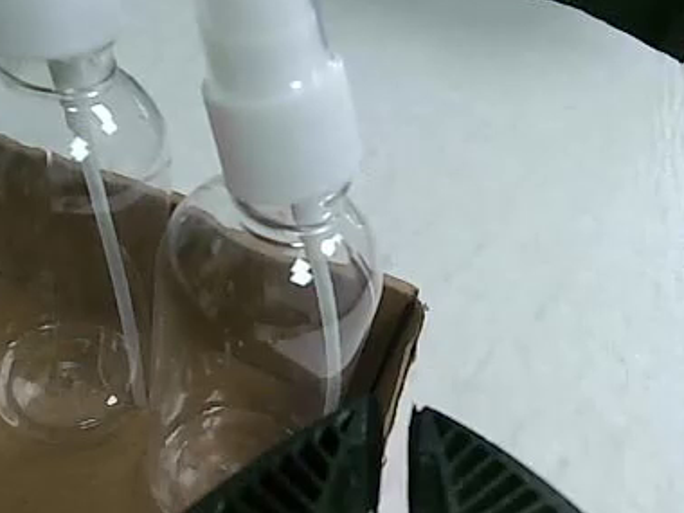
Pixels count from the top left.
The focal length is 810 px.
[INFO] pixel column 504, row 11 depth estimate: 411 mm
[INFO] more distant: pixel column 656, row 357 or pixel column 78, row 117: Pixel column 656, row 357
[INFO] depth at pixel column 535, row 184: 323 mm
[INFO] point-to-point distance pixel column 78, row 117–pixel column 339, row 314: 57 mm
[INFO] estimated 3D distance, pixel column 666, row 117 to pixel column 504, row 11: 98 mm
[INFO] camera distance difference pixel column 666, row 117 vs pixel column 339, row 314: 230 mm
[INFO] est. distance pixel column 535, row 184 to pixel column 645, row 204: 49 mm
